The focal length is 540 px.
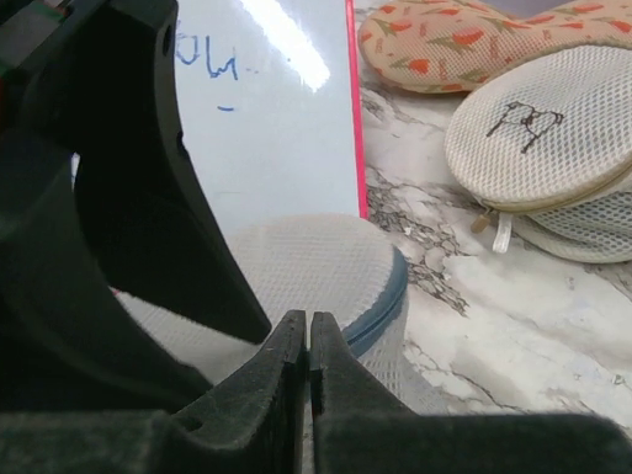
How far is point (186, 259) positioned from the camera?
0.16 metres

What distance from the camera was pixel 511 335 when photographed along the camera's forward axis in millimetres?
356

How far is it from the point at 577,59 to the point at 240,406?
0.42 m

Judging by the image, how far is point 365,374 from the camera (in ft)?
0.31

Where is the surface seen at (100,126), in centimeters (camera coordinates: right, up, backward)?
(-5.4, 2.8, -13.6)

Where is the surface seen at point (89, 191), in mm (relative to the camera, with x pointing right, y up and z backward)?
(-63, 12, -150)

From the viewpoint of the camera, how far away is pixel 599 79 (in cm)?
37.1

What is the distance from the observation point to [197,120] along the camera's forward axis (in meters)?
0.41

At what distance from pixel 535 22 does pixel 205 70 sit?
33.5cm

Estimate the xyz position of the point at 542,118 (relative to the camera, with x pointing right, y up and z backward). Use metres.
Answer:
(0.164, 0.085, -0.382)

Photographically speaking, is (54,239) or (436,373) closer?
(54,239)

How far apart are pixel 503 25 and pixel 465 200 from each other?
185mm

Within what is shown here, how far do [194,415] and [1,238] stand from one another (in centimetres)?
3.9

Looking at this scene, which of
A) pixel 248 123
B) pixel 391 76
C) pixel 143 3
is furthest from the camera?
pixel 391 76

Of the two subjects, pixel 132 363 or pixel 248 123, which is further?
pixel 248 123

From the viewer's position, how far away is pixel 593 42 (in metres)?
0.40

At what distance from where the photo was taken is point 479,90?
0.45 meters

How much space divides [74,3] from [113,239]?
68 millimetres

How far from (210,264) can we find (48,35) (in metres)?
0.08

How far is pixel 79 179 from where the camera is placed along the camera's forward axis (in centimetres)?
14.8

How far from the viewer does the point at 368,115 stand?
1.800 ft

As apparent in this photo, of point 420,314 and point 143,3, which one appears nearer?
point 143,3

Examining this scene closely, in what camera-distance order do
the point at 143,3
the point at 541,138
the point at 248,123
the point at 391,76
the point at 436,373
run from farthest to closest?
1. the point at 391,76
2. the point at 248,123
3. the point at 541,138
4. the point at 436,373
5. the point at 143,3
